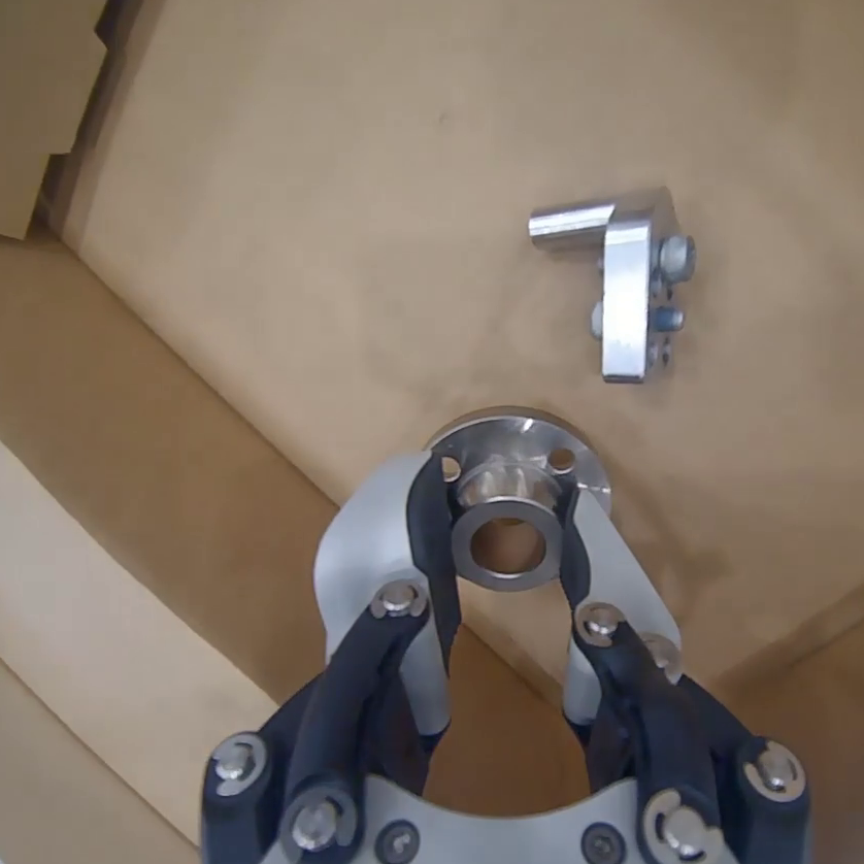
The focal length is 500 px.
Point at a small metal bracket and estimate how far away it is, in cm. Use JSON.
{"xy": [646, 255], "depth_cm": 11.1}
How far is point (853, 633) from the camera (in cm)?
13.7
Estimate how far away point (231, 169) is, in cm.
15.3
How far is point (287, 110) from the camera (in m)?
0.14
